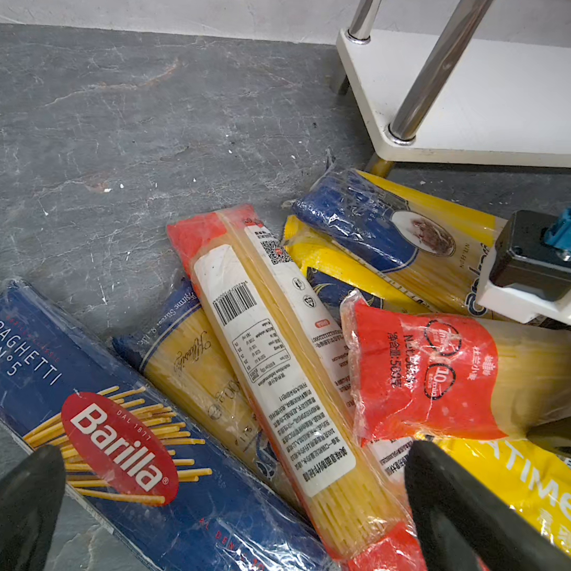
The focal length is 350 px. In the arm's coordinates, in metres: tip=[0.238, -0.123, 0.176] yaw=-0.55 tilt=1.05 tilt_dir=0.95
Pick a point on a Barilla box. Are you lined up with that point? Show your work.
Barilla box: pixel (214, 533)
Going straight down, the gripper lands at: (206, 493)
Error right in the picture ≈ 0.005 m
Error up in the picture ≈ -0.017 m
Picture right, in the arm's axes = (cos(yaw), sin(yaw)) = (cos(-0.55), sin(-0.55)) = (0.853, -0.523)
Picture up, in the arm's axes = (-sin(yaw), cos(yaw)) = (0.523, 0.853)
Move = error right * picture right + error up * picture up = 0.005 * (0.853, -0.523) + (-0.017) * (0.523, 0.853) = (-0.005, -0.017) m
Target = tip + move = (0.238, -0.123) + (-0.005, -0.017) = (0.233, -0.140) m
Length of the move = sqrt((-0.005)^2 + (-0.017)^2) = 0.018 m
Lined up (within 0.02 m)? 0.018 < 0.02, so yes
